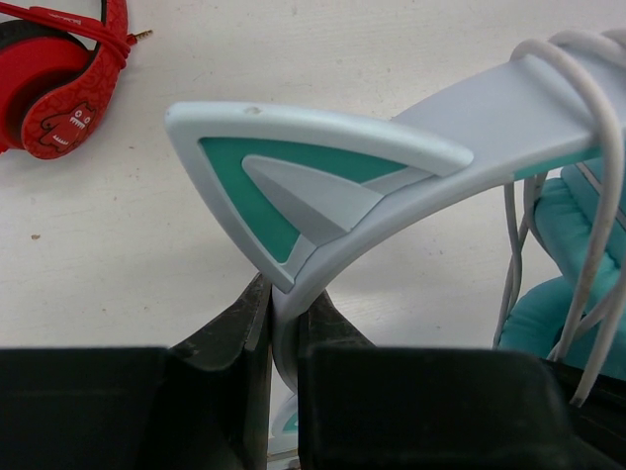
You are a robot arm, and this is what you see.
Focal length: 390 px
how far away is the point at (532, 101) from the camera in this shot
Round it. Approximately 7 centimeters.
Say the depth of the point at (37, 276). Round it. Approximately 31 centimeters.
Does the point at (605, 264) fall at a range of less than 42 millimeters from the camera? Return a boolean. False
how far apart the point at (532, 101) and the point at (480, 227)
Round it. Approximately 29 centimeters.
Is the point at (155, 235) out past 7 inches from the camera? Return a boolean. True
